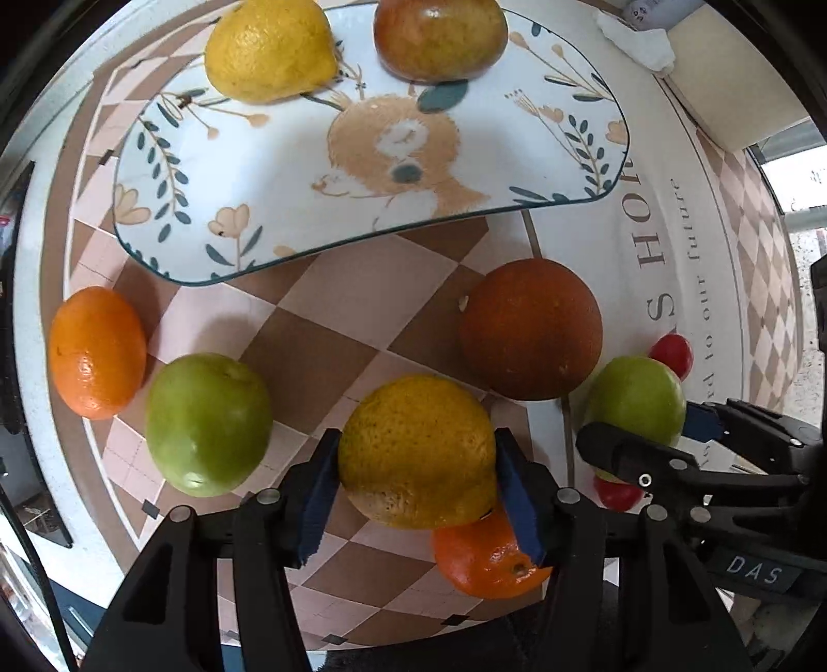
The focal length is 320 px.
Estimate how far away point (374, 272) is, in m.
0.131
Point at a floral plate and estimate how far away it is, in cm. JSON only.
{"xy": [225, 187], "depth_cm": 11.3}
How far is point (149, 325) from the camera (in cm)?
11.8
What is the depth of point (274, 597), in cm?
4.1
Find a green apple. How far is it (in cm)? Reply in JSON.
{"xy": [208, 407], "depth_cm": 8.6}
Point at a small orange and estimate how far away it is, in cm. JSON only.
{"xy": [478, 556], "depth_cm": 10.1}
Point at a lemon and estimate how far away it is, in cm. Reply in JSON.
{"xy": [417, 453], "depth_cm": 8.8}
